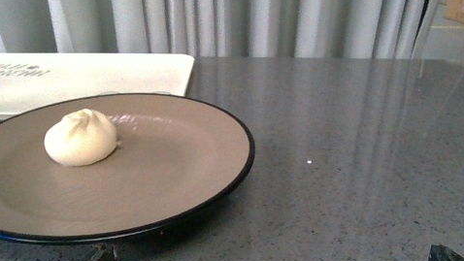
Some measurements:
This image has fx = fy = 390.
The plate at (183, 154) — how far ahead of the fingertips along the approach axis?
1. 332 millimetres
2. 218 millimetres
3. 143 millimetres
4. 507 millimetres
2
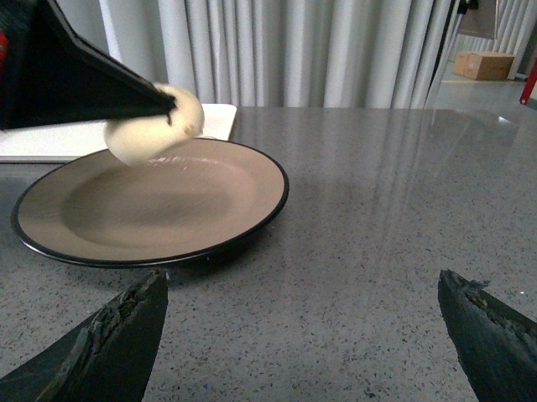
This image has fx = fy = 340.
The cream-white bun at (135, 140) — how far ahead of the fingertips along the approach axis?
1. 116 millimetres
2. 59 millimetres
1
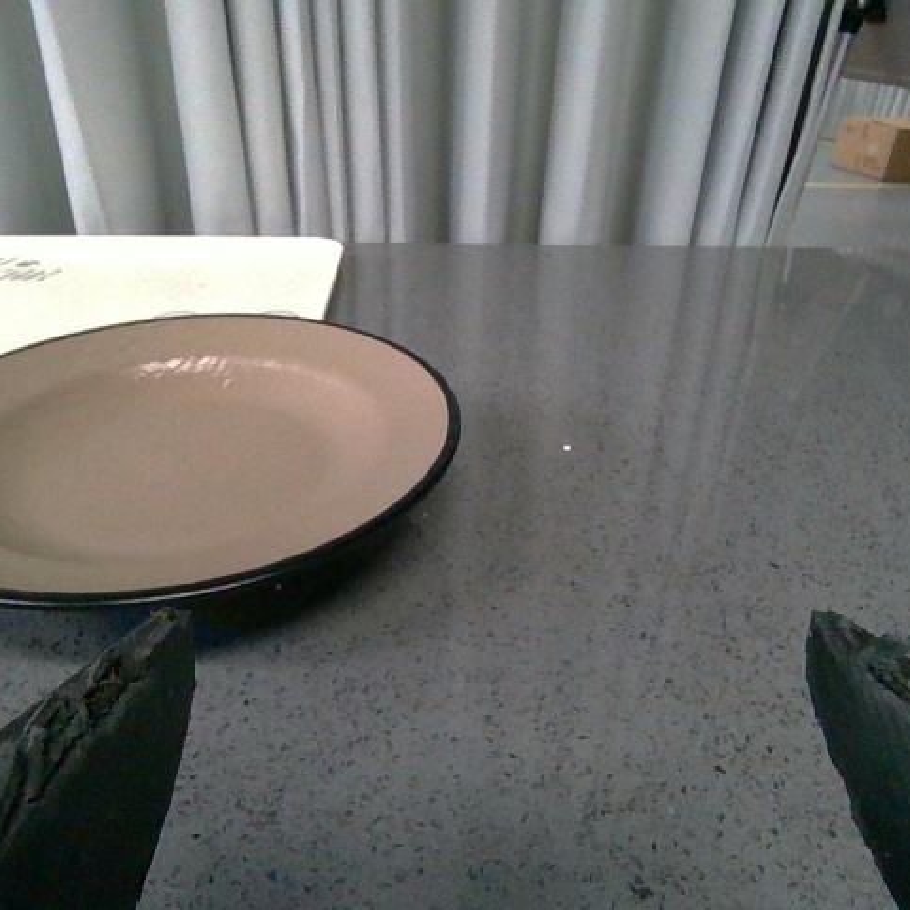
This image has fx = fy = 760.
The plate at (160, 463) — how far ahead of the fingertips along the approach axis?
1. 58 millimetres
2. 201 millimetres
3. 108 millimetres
2
